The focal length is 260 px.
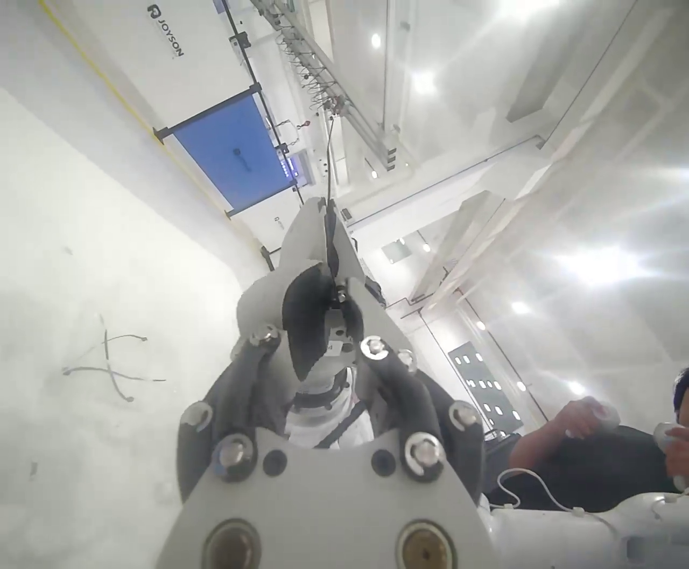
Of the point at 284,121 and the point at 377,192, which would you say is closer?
the point at 377,192

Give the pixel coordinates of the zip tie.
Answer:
(328, 161)

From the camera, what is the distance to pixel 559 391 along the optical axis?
6.133 meters

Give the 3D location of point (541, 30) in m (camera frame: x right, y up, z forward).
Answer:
(2.999, 3.667, 3.268)

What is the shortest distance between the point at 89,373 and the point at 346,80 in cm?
693.4

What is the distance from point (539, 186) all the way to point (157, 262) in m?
6.956

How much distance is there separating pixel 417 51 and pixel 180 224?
15.663ft

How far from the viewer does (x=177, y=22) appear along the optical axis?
190.0 centimetres

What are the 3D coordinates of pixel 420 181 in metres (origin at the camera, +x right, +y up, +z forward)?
(1.661, 1.992, 4.965)

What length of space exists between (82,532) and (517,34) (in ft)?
18.822

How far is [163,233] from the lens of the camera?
46.9 cm

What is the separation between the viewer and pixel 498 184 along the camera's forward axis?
4.945 m

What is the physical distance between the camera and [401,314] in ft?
30.834

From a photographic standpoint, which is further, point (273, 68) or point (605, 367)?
point (273, 68)

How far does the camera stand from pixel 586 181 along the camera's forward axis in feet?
14.258

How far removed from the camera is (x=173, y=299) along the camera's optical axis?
40.9cm

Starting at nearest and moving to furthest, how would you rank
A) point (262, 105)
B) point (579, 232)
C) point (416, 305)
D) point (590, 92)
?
point (262, 105) < point (590, 92) < point (579, 232) < point (416, 305)

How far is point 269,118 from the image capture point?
2979 mm
